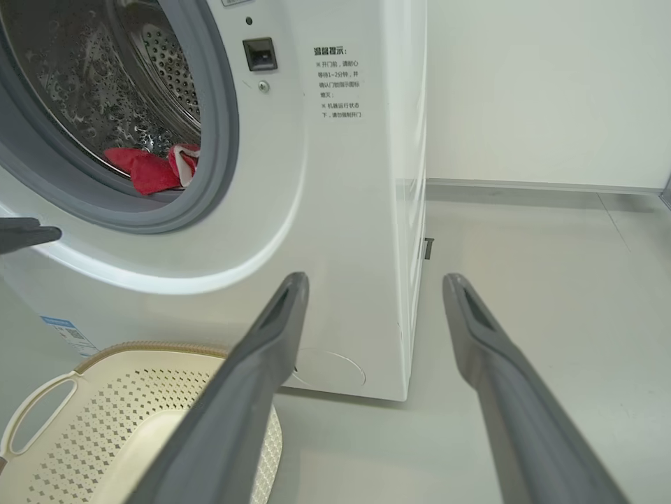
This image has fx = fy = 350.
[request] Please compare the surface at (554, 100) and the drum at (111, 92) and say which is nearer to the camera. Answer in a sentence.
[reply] Of the surface at (554, 100) and the drum at (111, 92), the lower depth value goes to the drum at (111, 92).
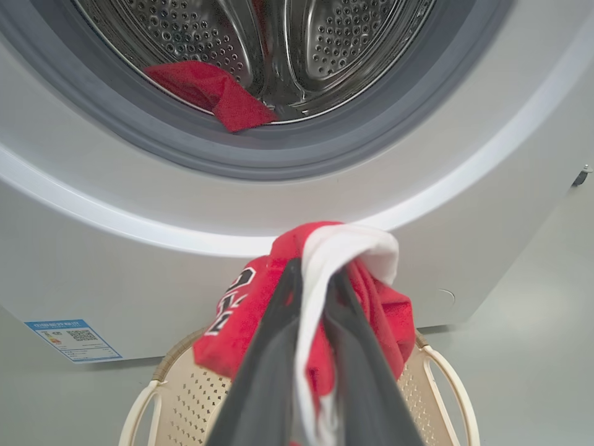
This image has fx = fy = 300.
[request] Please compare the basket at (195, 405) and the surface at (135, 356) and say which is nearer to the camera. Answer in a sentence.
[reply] Of the basket at (195, 405) and the surface at (135, 356), the lower depth value goes to the basket at (195, 405).
